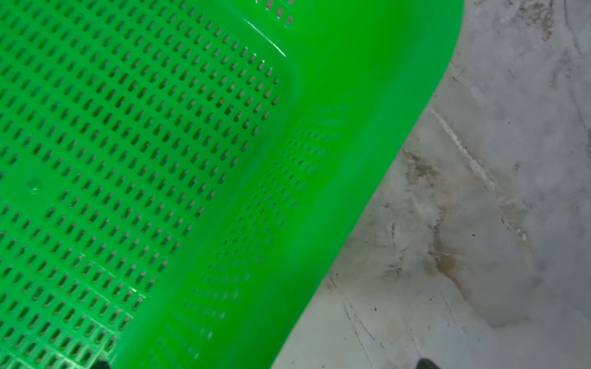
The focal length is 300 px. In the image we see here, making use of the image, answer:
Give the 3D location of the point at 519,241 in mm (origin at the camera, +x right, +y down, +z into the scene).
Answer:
(152, 38, 225)

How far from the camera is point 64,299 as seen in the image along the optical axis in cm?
14.8

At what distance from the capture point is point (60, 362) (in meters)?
0.144

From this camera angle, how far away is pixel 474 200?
222 mm

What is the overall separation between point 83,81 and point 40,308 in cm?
11.9

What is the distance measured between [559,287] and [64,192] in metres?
0.323

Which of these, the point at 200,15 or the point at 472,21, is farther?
the point at 472,21

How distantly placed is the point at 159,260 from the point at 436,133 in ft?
0.641

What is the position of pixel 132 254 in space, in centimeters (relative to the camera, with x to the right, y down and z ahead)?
(-9.1, 3.7, 16.0)

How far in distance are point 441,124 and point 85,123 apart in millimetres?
226

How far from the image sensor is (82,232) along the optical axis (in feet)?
0.514

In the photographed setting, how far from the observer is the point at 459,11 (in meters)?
0.119

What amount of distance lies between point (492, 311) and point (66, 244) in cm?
26.7

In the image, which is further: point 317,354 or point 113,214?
point 317,354

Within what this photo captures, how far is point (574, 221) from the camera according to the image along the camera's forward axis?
23.8 centimetres

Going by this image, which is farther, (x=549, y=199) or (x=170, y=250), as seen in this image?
(x=549, y=199)

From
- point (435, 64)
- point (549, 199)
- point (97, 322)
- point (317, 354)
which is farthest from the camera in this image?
point (549, 199)

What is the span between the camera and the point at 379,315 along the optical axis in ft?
0.643

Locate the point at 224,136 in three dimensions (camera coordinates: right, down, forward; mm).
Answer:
(-44, -27, 183)

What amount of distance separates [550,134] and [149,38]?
281mm

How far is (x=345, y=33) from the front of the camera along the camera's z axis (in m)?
0.163

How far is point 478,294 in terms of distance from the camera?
0.701ft

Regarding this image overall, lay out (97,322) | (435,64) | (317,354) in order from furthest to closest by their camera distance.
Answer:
1. (317,354)
2. (97,322)
3. (435,64)
